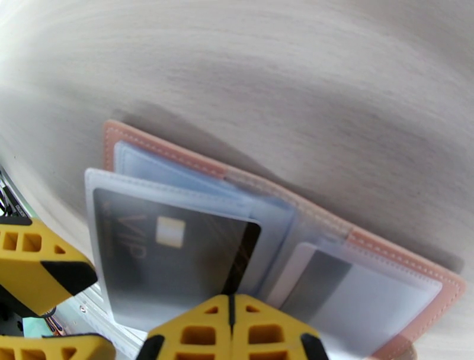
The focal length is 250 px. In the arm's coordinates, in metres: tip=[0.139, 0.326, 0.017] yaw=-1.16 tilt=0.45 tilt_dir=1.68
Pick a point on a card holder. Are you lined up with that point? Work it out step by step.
Card holder: pixel (328, 254)
Where the gripper would land: (250, 292)
Error right in the picture ≈ 0.028 m
Error up in the picture ≈ 0.031 m
Picture right, in the arm's axes = (cos(yaw), sin(yaw)) = (cos(-1.16), sin(-1.16)) = (0.399, -0.917)
Picture up, in the arm's axes = (-sin(yaw), cos(yaw)) = (0.917, 0.399)
Move = error right × picture right + error up × picture up = 0.028 × (0.399, -0.917) + 0.031 × (0.917, 0.399) = (0.040, -0.013) m
Goal = tip + move = (0.139, 0.326) + (0.040, -0.013) = (0.179, 0.313) m
Length of the move = √(0.040² + (-0.013)²) = 0.042 m
Lined up (within 0.02 m)? 0.042 ≥ 0.02, so no
